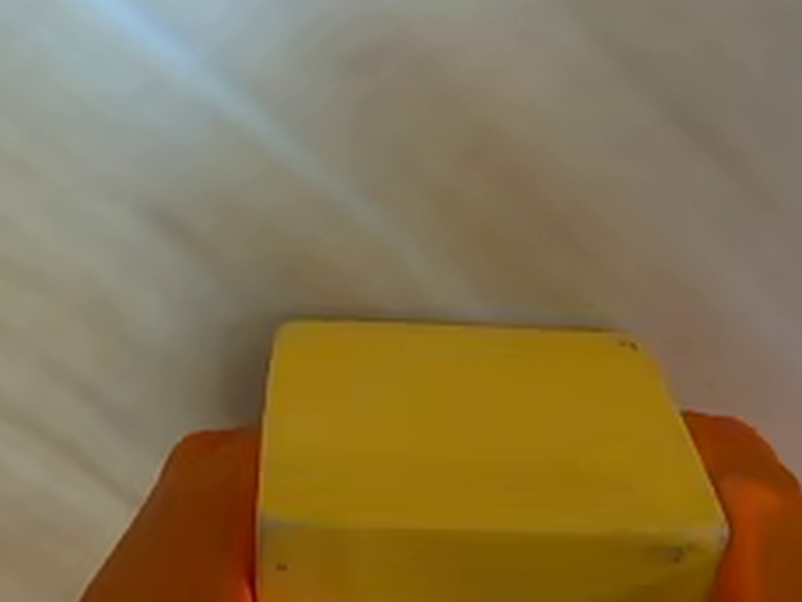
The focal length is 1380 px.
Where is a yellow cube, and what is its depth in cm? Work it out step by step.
Position in the image: (488, 502)
Opposite edges: (261, 558), (712, 575)
Size in the image = sqrt((712 - 261)^2 + (575 - 558)^2) = 451 px
Real size: about 3.8 cm
Depth = focal length * real size / size in the image = 1380 * 3.8 / 451 = 11.6 cm
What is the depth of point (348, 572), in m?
0.12
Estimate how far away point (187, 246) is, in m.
0.14
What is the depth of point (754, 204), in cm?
13.9
